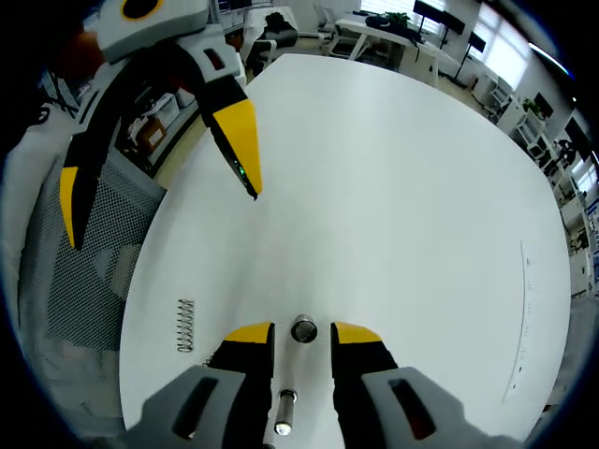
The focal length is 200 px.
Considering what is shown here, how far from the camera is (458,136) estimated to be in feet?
0.90

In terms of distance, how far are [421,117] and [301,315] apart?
0.40 m

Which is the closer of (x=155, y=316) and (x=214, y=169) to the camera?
(x=155, y=316)

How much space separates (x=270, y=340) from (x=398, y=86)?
529 millimetres

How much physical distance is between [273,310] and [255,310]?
0.02 meters

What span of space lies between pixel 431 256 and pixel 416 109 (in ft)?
1.02

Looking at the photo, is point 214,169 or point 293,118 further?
point 293,118

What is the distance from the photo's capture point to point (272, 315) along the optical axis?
0.533ft

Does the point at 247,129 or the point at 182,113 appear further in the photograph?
the point at 182,113

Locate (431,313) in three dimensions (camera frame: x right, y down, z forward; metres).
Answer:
(0.133, 0.085, 0.160)

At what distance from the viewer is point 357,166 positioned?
22.5 cm

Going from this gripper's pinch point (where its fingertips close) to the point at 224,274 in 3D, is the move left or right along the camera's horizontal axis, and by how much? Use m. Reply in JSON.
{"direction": "left", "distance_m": 0.080}

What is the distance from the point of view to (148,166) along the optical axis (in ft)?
3.43

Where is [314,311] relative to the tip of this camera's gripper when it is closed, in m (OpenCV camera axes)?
(0.006, 0.008, 0.039)

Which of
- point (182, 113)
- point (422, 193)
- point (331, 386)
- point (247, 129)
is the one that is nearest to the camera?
point (247, 129)

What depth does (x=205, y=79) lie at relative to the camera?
0.240 feet

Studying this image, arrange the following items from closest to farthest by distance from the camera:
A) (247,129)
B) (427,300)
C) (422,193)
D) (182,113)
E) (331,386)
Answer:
(247,129) < (331,386) < (427,300) < (422,193) < (182,113)

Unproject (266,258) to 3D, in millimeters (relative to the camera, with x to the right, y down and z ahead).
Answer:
(-35, 25, 182)

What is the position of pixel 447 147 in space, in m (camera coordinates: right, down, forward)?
(0.255, -0.149, 0.256)

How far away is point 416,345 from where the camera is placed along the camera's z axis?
14.8cm

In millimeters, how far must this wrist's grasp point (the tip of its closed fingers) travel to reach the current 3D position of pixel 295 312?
41

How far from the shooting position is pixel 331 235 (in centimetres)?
19.2

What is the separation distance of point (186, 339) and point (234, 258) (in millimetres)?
99

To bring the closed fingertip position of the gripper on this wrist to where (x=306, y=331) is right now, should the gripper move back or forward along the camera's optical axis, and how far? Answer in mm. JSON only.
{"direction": "back", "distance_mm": 20}

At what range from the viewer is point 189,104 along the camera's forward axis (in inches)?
50.79

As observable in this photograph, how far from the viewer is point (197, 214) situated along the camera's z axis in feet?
0.65

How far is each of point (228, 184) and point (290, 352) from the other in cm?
18.8
